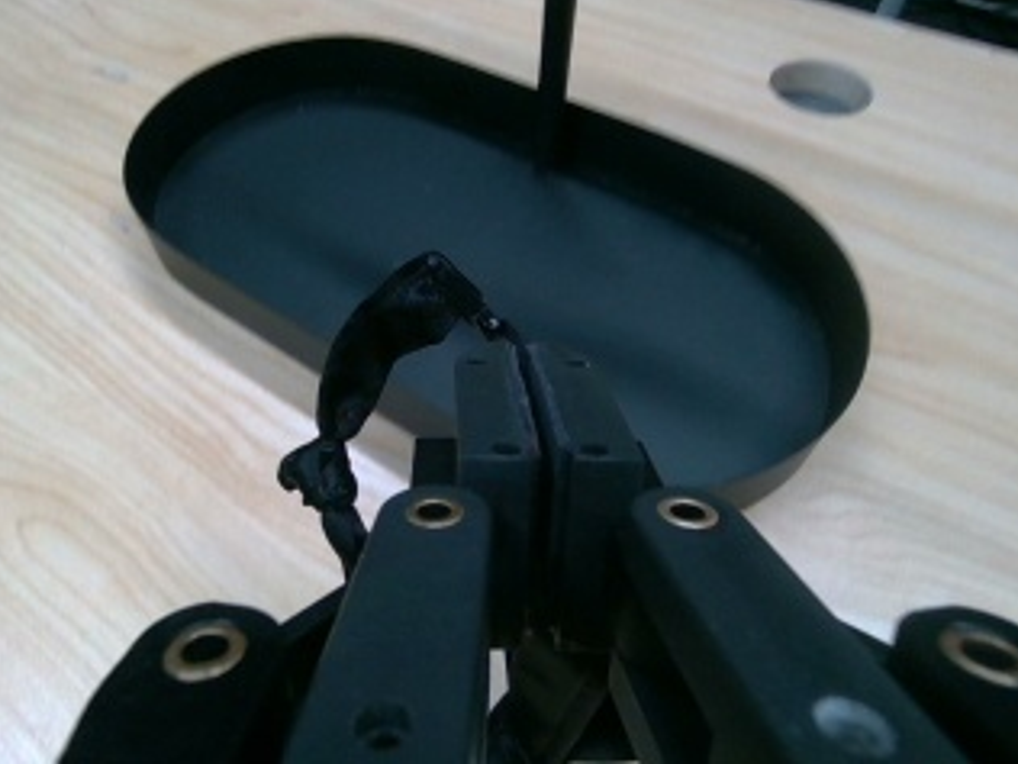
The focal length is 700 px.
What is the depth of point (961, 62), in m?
0.361
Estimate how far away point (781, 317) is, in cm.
25.9
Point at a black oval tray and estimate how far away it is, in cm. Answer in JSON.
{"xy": [333, 159], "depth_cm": 32.0}
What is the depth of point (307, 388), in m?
0.248
